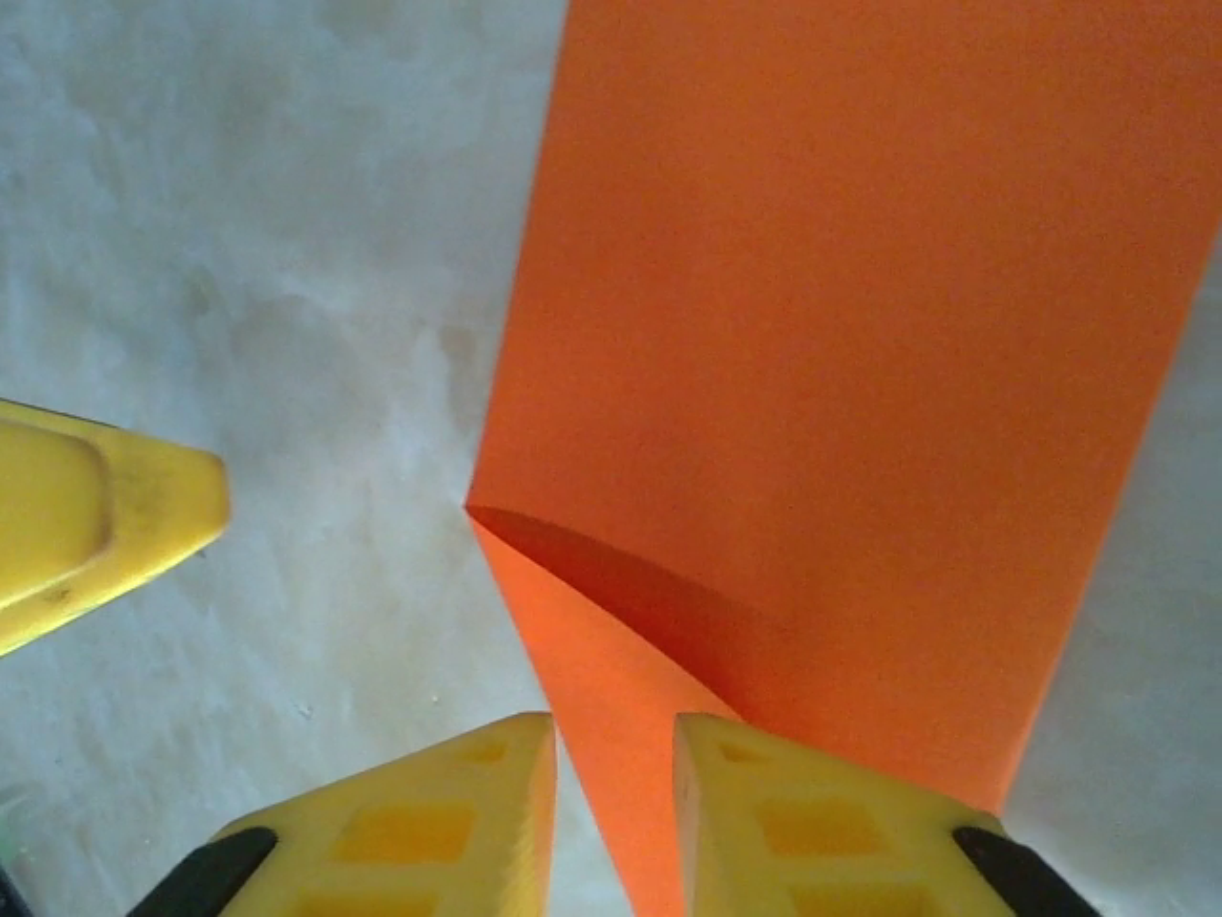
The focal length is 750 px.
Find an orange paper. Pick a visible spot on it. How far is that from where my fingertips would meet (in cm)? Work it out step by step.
Where the fingertips would meet: pixel (616, 750), depth: about 9.3 cm
Orange paper: pixel (863, 258), depth: about 10.3 cm
Ahead = object depth - fingertip depth = 10.3 - 9.3 = 1.0 cm
Right of the fingertips: about 3.4 cm
Down from the fingertips: about -6.4 cm
Total distance = sqrt(ahead^2 + right^2 + down^2) = sqrt(1.0^2 + 3.4^2 + (-6.4)^2) = 7.3 cm
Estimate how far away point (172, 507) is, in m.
0.14
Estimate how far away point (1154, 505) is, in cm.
8.7
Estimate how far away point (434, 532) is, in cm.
15.4
